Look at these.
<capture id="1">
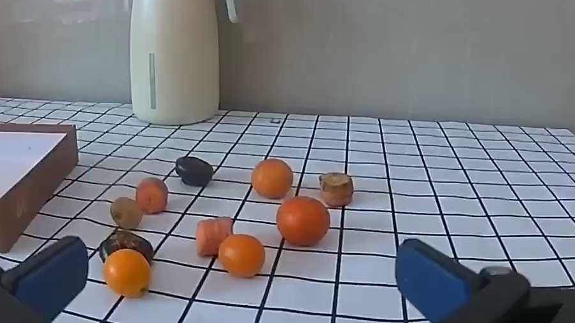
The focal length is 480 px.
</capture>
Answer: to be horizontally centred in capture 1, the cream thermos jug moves right.
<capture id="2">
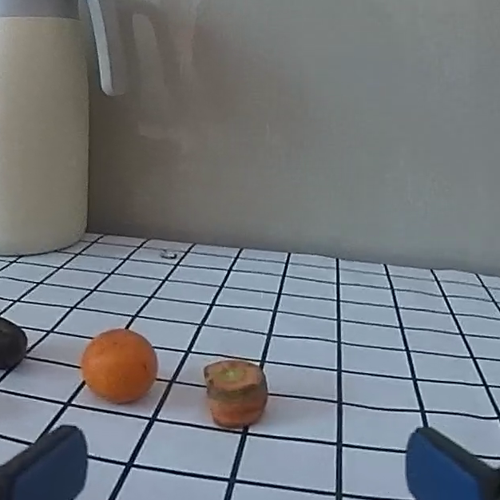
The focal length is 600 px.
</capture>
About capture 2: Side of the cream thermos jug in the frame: left.
